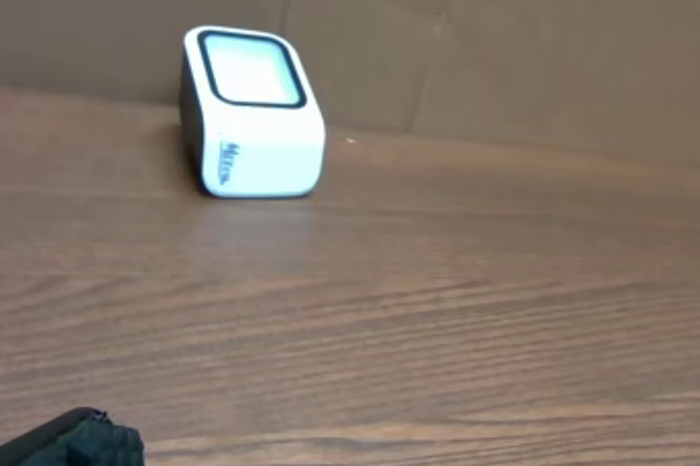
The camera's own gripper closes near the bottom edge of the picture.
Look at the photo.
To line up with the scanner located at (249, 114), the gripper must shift left.
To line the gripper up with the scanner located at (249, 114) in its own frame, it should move 0.13 meters left and 0.07 meters down.
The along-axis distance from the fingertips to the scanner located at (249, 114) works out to 0.37 meters.
